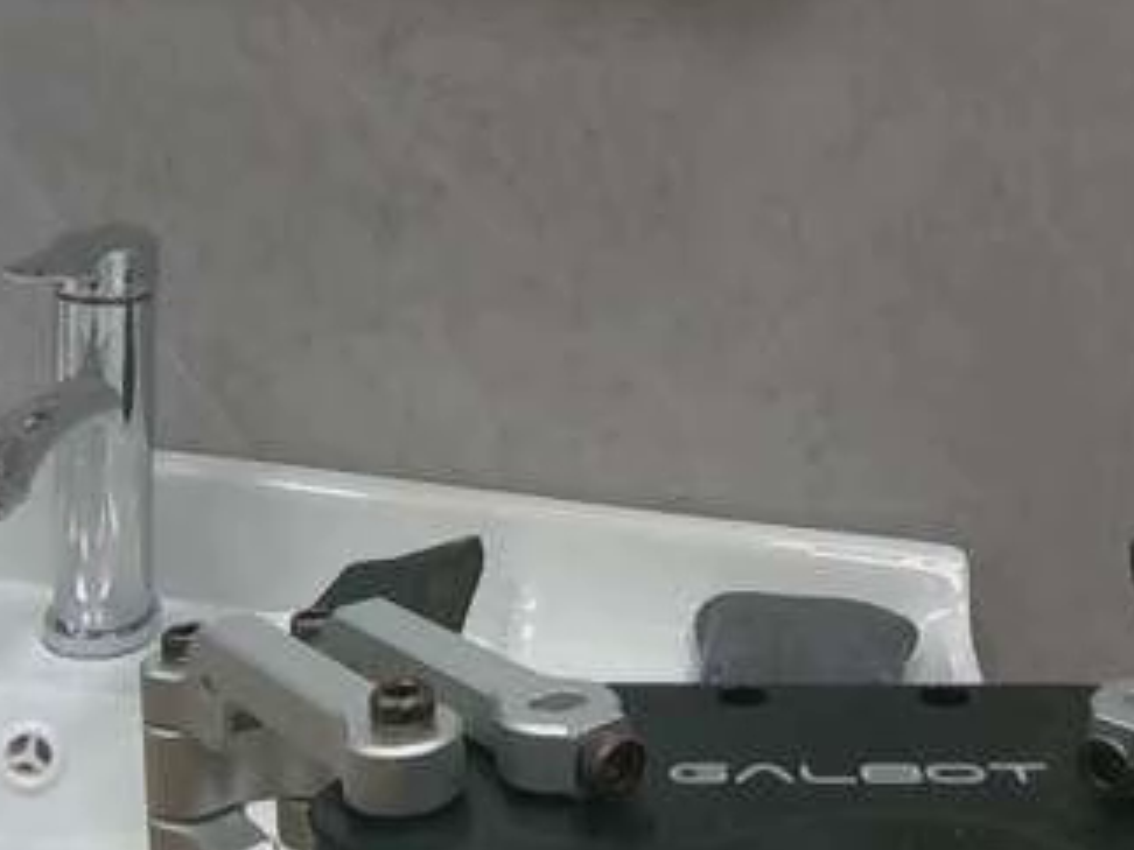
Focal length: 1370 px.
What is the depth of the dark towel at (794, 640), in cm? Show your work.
Actual span: about 10.0 cm
Opposite edges: (694, 640), (918, 640)
Apparent span = 918 - 694 = 224 px
Distance = focal length * actual span / apparent span = 1370 * 10.0 / 224 = 61.2 cm
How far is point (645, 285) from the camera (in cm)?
65.8
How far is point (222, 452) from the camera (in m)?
0.667
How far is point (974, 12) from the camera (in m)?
0.637
